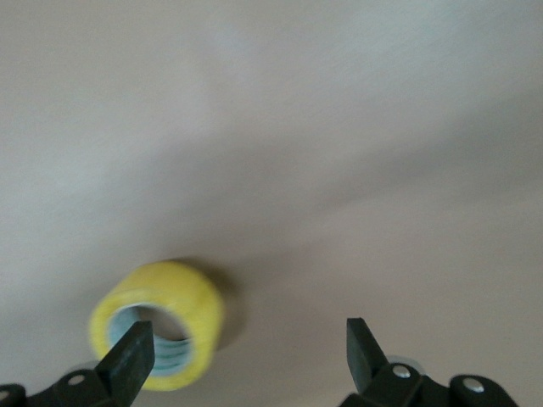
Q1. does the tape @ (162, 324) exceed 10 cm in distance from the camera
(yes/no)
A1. yes

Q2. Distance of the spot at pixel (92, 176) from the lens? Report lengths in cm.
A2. The range from the camera to the spot at pixel (92, 176) is 29.8 cm.

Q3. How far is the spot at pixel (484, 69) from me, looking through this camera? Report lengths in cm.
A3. Measured from the camera, the spot at pixel (484, 69) is 24.8 cm away.

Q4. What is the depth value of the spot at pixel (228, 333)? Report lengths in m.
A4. Relative to the camera, the spot at pixel (228, 333) sits at a depth of 0.333 m.

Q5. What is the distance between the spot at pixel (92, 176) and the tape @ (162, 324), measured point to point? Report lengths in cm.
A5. Straight-line distance, the spot at pixel (92, 176) to the tape @ (162, 324): 15.3 cm.

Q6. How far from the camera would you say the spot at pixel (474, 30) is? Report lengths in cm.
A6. The spot at pixel (474, 30) is at a depth of 24.2 cm.

